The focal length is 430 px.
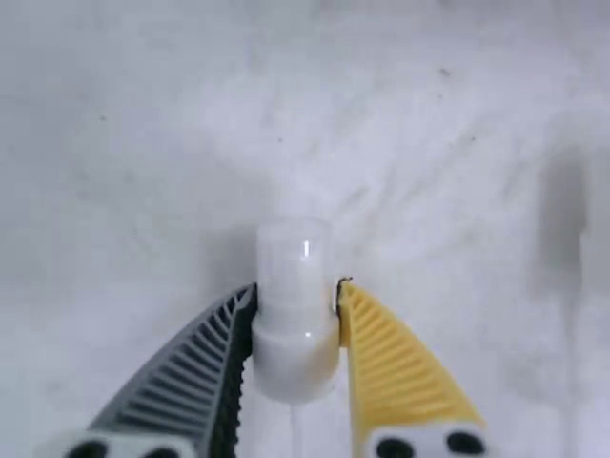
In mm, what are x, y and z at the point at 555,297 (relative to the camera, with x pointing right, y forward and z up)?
(84, 145, -23)

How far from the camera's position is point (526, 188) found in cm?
13.6

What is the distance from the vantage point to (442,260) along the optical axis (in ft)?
0.456

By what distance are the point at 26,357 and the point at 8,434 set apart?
3.0cm

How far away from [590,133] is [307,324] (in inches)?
4.17

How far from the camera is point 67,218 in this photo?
0.418ft

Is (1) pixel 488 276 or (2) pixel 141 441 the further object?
(1) pixel 488 276

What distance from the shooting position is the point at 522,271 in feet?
0.466

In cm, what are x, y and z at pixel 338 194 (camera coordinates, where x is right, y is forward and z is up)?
(1.0, 13.2, 1.1)

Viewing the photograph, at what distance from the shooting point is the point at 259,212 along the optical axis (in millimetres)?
131

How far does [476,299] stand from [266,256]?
0.247 ft

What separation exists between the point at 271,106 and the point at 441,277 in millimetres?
76

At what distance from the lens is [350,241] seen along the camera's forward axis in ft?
0.444

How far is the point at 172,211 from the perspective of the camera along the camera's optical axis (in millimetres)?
129

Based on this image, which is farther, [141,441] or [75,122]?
[75,122]

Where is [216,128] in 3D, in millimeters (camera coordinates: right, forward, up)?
(-26, 125, 29)

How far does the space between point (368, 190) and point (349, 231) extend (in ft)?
0.046

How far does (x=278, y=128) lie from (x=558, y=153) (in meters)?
0.087

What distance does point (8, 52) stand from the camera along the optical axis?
117 millimetres

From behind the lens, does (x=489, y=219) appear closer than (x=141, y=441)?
No

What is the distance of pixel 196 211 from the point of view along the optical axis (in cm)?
13.0
